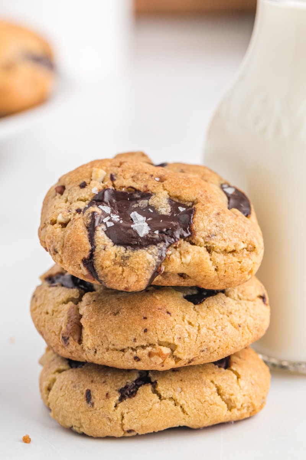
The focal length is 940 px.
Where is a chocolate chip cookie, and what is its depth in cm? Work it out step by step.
Position in the image: (146, 322)
Endpoints: (32, 318), (267, 324)
Span in pixels = √((267 - 32)² + (324 - 318)²) = 235 px
Actual span ≈ 7.9 cm
Depth = focal length · actual span / span in pixels = 940 · 7.9 / 235 = 31.6 cm
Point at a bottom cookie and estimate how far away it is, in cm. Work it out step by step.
Position in the image: (151, 393)
Endpoints: (43, 399), (267, 390)
Span in pixels = √((267 - 43)² + (399 - 390)²) = 224 px
Actual span ≈ 7.7 cm
Depth = focal length · actual span / span in pixels = 940 · 7.7 / 224 = 32.3 cm
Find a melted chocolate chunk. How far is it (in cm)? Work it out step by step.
Position in the image: (136, 222)
Endpoints: (89, 221), (191, 224)
Span in pixels = √((191 - 89)² + (224 - 221)²) = 102 px
Actual span ≈ 3.3 cm
Depth = focal length · actual span / span in pixels = 940 · 3.3 / 102 = 30.4 cm
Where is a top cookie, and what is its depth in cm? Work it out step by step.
Position in the image: (150, 226)
Endpoints: (42, 213), (261, 238)
Span in pixels = √((261 - 42)² + (238 - 213)²) = 220 px
Actual span ≈ 7.3 cm
Depth = focal length · actual span / span in pixels = 940 · 7.3 / 220 = 31.2 cm
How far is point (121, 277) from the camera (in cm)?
29.6
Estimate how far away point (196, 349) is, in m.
0.311
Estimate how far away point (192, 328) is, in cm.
31.3
